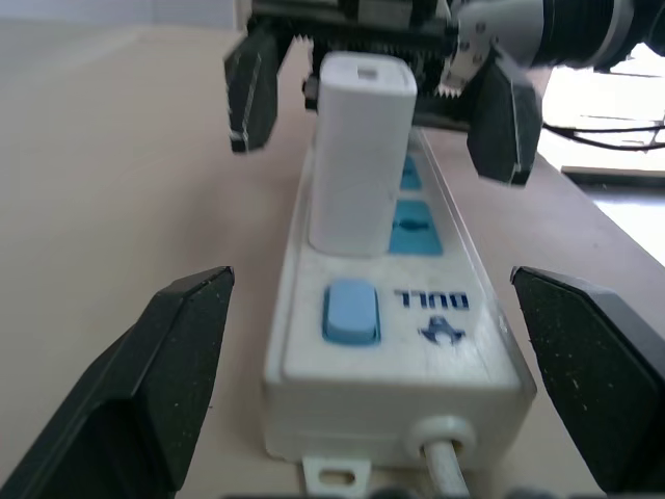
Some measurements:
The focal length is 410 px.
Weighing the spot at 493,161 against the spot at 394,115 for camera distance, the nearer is the spot at 394,115.
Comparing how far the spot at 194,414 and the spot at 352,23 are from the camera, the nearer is the spot at 194,414.
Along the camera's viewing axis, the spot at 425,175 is 6.2 inches out.
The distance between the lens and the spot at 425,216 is 5.4 inches.
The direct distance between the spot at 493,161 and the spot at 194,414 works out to 4.3 inches.
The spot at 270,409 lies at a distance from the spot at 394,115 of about 2.9 inches.
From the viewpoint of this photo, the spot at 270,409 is 3.6 inches away.
